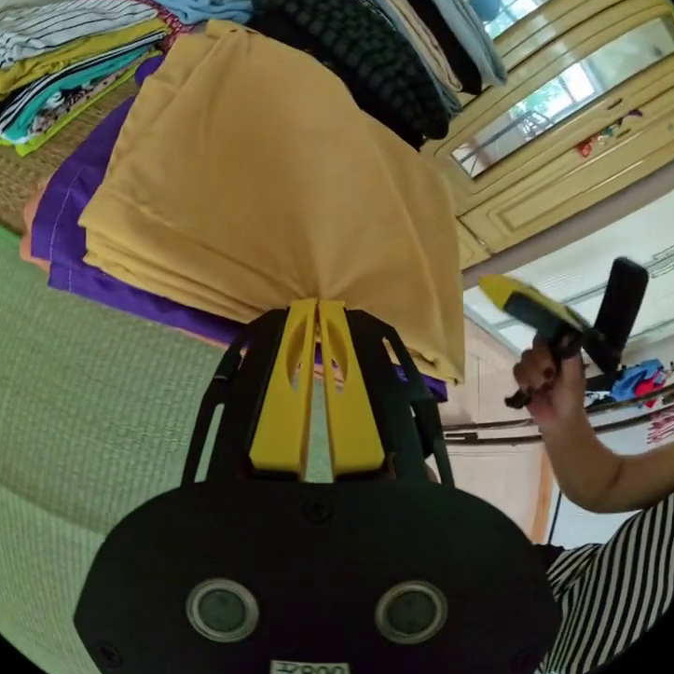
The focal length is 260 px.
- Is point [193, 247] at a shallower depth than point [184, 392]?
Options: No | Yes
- Yes
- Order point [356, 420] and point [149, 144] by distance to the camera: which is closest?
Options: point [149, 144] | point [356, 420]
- point [356, 420]
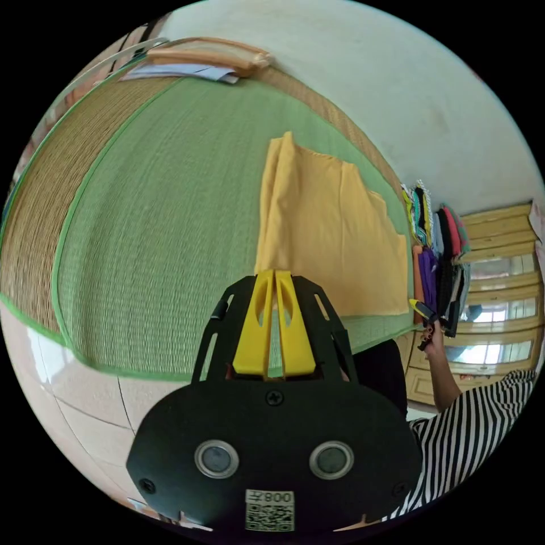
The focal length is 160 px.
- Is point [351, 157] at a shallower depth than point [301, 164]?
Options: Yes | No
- No
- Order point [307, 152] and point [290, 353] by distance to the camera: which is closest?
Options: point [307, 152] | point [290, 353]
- point [290, 353]
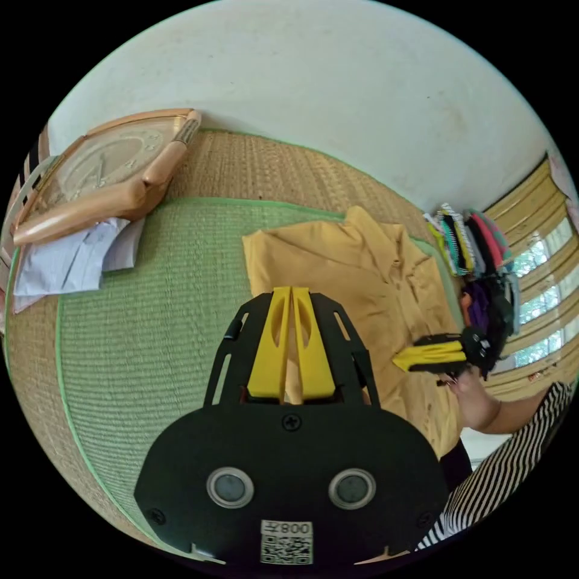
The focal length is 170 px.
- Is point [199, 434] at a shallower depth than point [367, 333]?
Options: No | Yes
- Yes
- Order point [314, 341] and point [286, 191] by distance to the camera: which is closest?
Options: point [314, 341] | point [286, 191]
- point [314, 341]
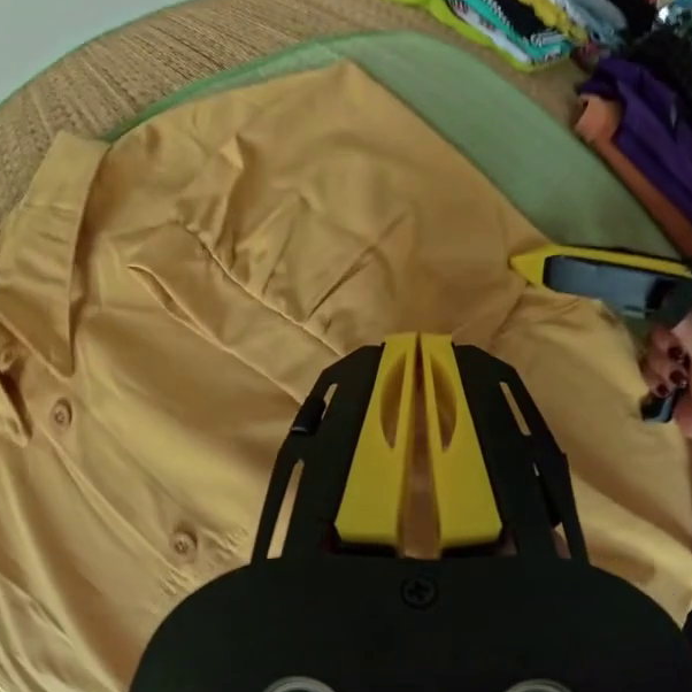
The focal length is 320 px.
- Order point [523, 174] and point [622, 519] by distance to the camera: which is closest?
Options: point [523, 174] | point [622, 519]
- point [622, 519]
